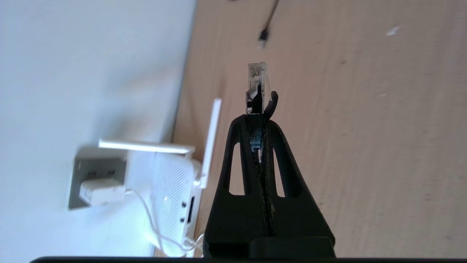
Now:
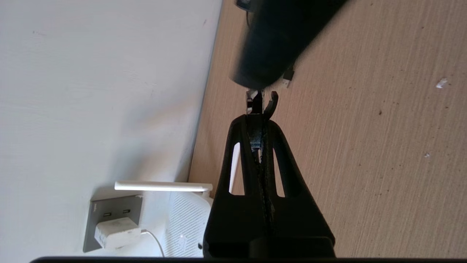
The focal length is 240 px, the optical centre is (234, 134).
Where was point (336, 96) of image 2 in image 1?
[306, 51]
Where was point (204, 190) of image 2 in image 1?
[187, 151]
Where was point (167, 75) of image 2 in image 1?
[149, 40]
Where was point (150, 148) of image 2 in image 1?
[133, 111]
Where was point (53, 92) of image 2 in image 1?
[34, 46]
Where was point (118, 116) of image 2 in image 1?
[100, 76]
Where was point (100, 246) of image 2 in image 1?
[85, 204]
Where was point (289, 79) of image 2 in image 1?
[265, 40]
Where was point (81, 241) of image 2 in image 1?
[66, 198]
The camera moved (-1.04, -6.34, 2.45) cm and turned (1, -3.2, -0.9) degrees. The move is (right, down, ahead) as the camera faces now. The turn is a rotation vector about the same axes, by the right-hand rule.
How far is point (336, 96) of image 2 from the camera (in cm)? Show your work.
Match in image 1: (306, 51)
Lens distortion: small
Corrected for the turn = (306, 51) rotated by (-1, 3.2, 0.9) degrees = (322, 55)
Disparity in y = 55 - 96 = -41 px
Pixels from centre = 55 - 134 = -79 px
Depth = (focal length · move down - pixels from centre · move ahead) / disparity = (240 · (-6.34) - (-79) · 2.45) / (-41) = (-1521.6 - (-193.55)) / (-41) = -1328.05 / (-41) = 32.4 cm
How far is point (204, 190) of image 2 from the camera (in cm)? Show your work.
Match in image 1: (187, 151)
Lens distortion: small
Corrected for the turn = (187, 151) rotated by (-1, 3.2, 0.9) degrees = (200, 154)
Disparity in y = 154 - 190 = -36 px
Pixels from centre = 154 - 134 = 20 px
Depth = (focal length · move down - pixels from centre · move ahead) / disparity = (240 · (-6.34) - 20 · 2.45) / (-36) = (-1521.6 - 49) / (-36) = -1570.6 / (-36) = 43.6 cm
